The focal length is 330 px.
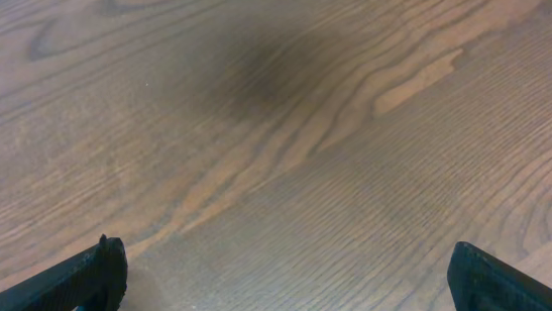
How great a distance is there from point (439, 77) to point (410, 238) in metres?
0.171

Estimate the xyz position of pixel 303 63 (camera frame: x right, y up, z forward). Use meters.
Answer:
(0.030, 0.099, 0.349)

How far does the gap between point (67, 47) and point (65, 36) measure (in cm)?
1.5

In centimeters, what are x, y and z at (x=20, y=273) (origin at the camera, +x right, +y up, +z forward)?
(-23.7, -10.9, 31.3)

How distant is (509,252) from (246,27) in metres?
0.346

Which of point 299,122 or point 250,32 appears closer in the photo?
point 299,122

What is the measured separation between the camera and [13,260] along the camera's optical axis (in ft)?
1.037

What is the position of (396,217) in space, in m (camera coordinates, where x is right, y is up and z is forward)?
(0.114, -0.058, 0.306)

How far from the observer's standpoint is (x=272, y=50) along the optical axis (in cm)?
35.5

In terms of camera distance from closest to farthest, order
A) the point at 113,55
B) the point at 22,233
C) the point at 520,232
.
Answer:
the point at 520,232, the point at 22,233, the point at 113,55

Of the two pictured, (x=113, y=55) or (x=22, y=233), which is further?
(x=113, y=55)

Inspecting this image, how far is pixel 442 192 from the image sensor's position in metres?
0.310

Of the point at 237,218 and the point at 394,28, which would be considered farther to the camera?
the point at 394,28

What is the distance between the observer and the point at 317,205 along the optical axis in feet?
1.027

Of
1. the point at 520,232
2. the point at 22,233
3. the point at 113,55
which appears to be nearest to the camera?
the point at 520,232

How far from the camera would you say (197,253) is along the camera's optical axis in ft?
1.013

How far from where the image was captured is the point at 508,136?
31.9cm

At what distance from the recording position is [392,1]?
36.3cm

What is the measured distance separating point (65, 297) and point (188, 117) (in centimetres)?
28.1

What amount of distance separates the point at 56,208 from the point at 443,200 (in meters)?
0.375

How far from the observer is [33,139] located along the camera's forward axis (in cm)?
34.3

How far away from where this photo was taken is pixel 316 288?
296 mm

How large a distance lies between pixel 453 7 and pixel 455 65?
74mm
